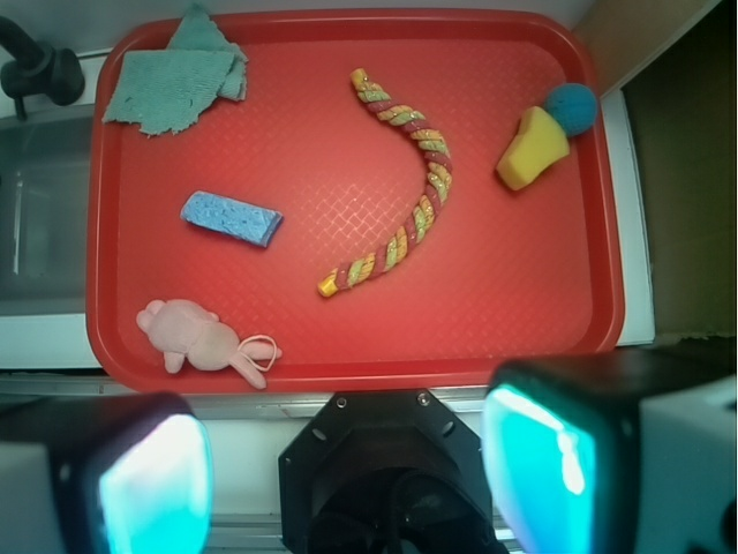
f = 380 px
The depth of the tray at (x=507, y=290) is 0.289m.
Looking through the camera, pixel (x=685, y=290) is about 0.264m away.
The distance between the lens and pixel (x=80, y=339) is 0.284m.
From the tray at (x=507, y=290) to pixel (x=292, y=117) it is 0.216m.
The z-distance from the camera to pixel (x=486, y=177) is 0.296m.
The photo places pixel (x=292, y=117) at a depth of 0.298m.
